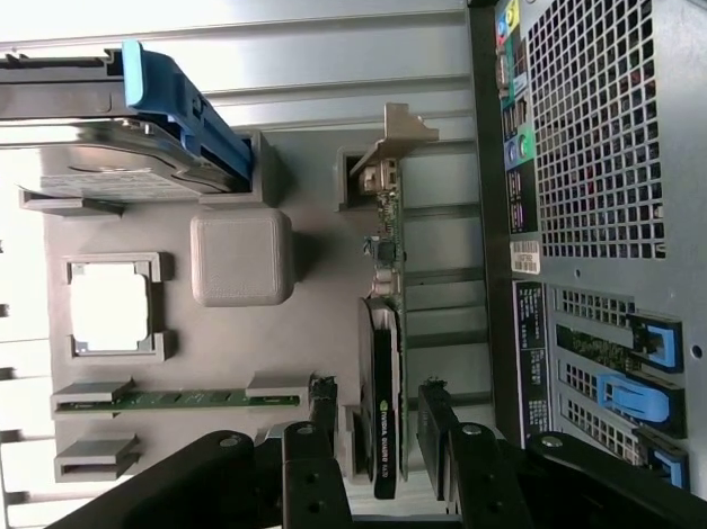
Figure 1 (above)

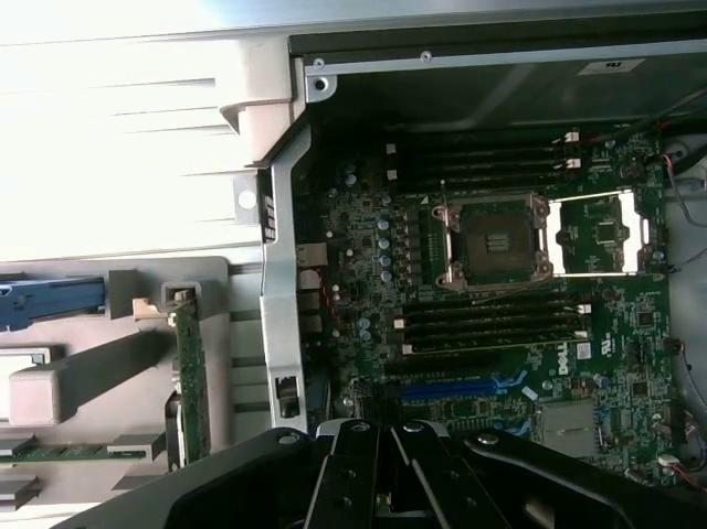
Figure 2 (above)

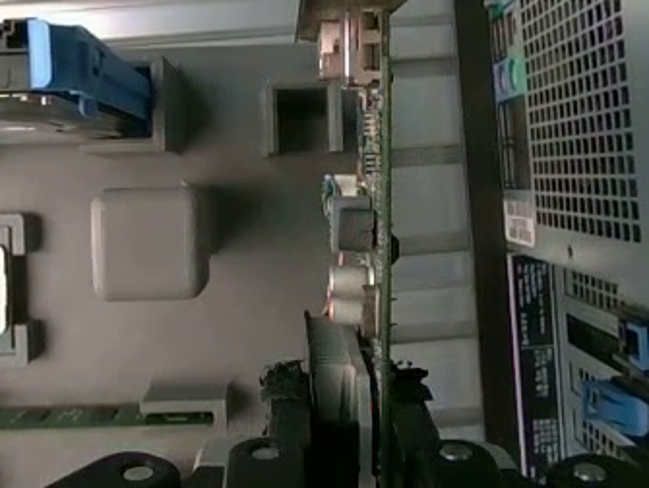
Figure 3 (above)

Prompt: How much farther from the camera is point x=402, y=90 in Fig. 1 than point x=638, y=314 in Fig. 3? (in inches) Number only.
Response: 2.4

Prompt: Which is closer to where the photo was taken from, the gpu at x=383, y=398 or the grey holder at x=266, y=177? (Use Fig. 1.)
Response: gpu

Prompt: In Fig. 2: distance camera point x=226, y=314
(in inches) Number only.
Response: 14.5

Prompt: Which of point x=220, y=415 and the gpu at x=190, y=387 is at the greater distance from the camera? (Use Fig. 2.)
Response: point x=220, y=415

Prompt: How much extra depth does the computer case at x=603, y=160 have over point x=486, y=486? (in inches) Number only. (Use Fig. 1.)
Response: 3.2

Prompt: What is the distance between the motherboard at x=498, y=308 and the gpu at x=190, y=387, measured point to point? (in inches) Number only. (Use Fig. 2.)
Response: 9.6

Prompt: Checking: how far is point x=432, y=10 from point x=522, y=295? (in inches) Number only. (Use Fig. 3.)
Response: 5.2

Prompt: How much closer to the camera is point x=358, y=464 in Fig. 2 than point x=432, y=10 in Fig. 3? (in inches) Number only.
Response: 9.7

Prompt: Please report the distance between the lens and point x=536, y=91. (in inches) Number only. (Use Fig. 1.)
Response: 8.4

